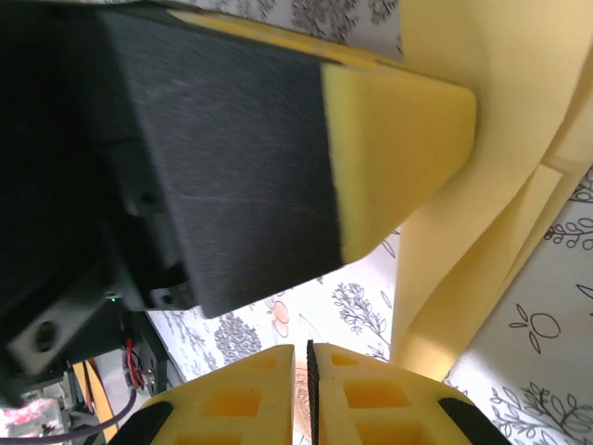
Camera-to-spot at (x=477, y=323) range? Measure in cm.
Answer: 9.2
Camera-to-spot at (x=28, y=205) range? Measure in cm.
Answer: 6.1
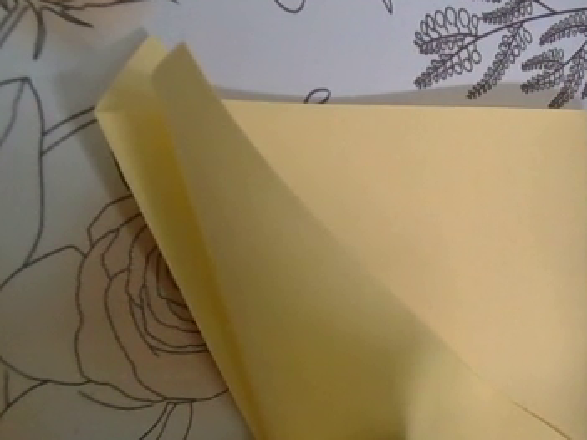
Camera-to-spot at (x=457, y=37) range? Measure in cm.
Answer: 9.6
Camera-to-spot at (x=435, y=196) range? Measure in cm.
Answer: 9.4
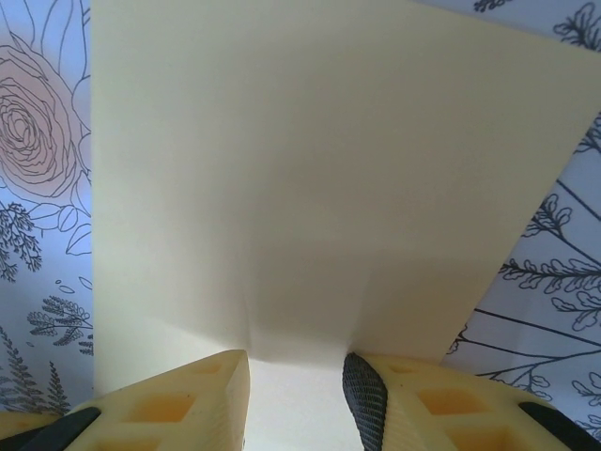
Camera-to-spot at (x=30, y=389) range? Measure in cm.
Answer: 14.5
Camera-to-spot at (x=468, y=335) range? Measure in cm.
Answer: 7.7
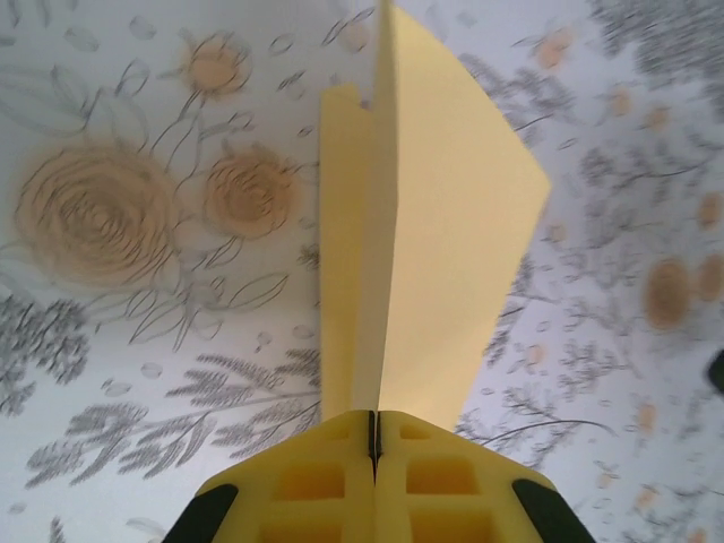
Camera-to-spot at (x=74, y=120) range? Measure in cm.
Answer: 11.8
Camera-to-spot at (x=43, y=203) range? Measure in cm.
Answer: 11.7
